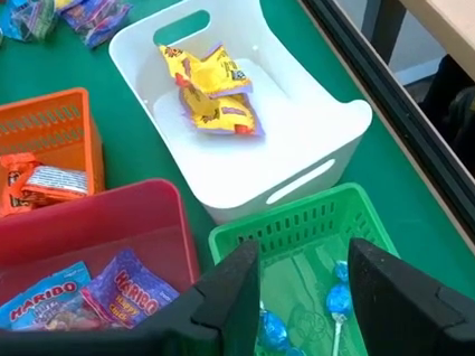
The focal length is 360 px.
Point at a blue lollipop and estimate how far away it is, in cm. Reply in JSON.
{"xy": [339, 301], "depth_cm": 25.9}
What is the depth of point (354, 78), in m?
0.370
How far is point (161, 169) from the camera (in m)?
0.337
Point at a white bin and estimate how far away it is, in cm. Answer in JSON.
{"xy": [249, 174], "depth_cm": 32.6}
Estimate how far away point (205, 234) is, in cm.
30.8
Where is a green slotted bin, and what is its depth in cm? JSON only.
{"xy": [304, 231], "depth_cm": 28.0}
